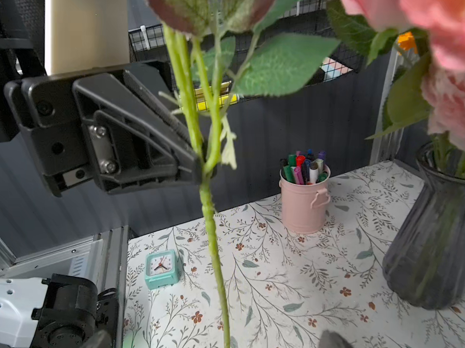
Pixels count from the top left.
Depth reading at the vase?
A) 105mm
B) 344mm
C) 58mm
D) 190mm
B
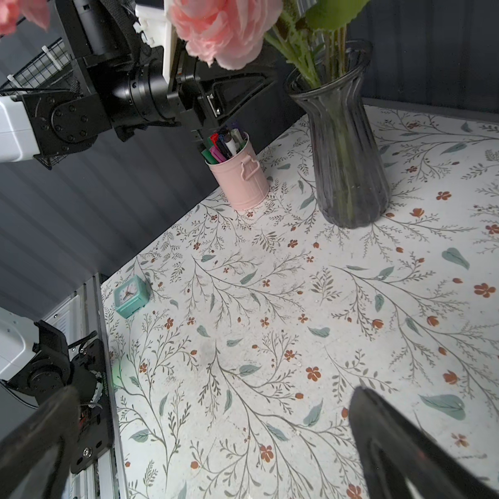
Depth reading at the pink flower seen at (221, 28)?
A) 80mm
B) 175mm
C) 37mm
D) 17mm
B
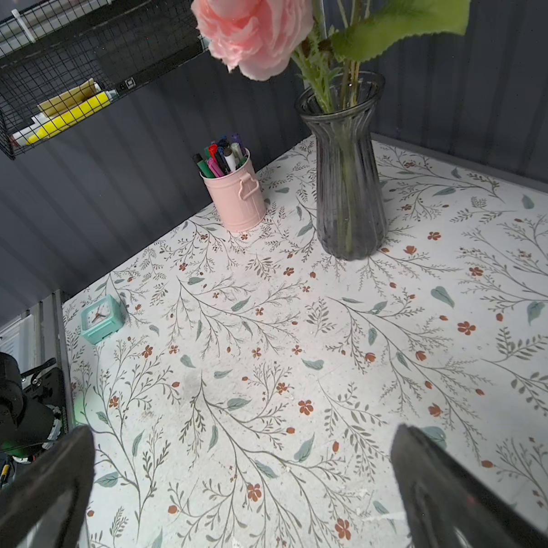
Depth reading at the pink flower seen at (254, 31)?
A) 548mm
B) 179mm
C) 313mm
B
